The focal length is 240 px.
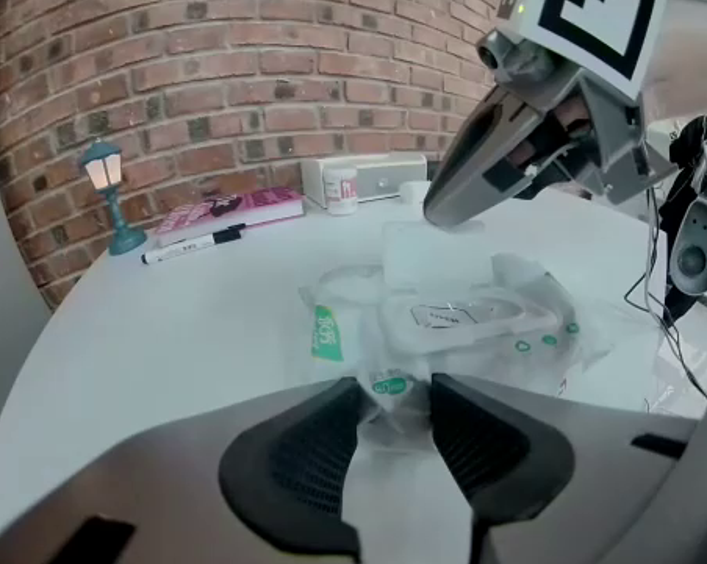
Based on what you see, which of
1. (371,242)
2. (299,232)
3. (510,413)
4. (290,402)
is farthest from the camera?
(299,232)

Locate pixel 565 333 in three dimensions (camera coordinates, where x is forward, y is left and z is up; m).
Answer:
(0.100, -0.117, -0.032)

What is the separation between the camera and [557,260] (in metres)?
0.234

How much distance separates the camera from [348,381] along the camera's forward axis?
11.2cm

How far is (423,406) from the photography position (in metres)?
0.111

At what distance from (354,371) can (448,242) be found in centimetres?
10.7

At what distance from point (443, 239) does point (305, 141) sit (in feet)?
1.459

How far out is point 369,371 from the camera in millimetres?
124

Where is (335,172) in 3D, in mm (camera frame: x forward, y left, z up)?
(341, 31, 166)

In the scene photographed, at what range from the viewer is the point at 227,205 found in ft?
1.240

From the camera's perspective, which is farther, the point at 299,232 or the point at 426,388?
the point at 299,232

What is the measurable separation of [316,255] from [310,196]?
0.778ft

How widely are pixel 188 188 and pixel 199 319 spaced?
36.1cm

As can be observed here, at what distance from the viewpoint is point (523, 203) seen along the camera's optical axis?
433mm

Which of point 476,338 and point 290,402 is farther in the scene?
point 476,338

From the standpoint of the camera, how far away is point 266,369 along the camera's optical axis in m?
0.153

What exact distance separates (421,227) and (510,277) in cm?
7.6

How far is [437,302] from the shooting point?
5.62 inches

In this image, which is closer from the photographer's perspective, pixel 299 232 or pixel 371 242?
pixel 371 242

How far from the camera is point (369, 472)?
98 mm

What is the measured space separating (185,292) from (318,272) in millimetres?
142

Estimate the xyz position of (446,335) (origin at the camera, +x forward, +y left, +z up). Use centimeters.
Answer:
(12.4, -5.1, -3.1)

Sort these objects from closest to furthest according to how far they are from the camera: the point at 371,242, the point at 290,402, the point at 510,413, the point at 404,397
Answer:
1. the point at 510,413
2. the point at 290,402
3. the point at 404,397
4. the point at 371,242
